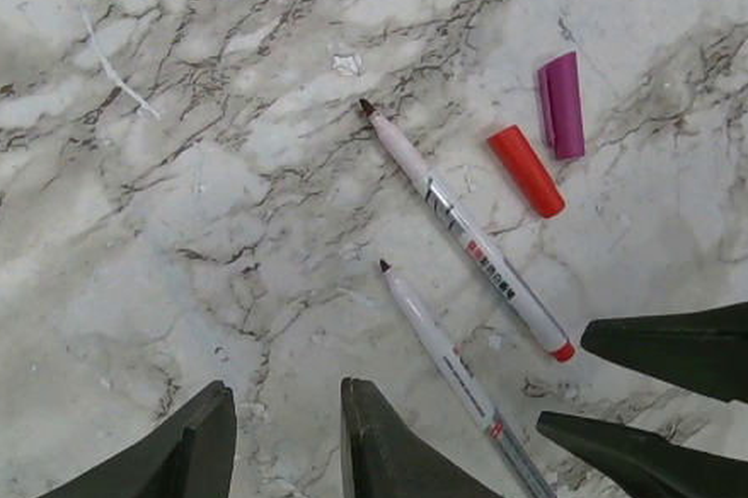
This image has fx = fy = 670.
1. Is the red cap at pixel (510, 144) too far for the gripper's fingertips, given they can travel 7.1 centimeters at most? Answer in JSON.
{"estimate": true}
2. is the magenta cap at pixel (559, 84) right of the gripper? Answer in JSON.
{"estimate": true}
